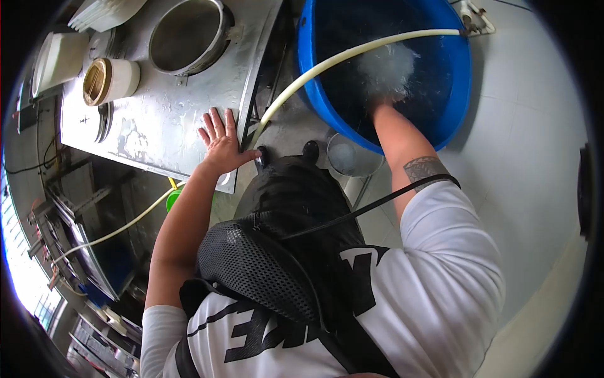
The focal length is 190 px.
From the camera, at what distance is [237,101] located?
43.3 centimetres

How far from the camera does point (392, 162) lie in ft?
1.047

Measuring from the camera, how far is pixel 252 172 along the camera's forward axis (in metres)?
1.352

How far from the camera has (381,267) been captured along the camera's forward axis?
17.1cm

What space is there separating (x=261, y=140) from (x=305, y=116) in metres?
0.323

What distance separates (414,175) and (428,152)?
58 millimetres

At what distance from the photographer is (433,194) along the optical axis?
19.4 cm

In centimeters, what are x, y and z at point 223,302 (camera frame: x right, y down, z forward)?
(-8.3, 12.2, 18.0)

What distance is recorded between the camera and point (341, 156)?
1051mm

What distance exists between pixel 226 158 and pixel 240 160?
0.117 ft

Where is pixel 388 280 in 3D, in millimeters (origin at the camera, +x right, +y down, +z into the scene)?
(84, 82, 152)

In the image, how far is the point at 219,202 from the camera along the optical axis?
146.7cm

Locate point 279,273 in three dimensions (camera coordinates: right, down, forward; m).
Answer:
(-0.016, 0.070, 0.158)

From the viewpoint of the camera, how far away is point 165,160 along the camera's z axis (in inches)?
19.57

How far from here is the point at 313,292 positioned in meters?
0.139

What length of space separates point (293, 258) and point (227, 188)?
0.415 metres
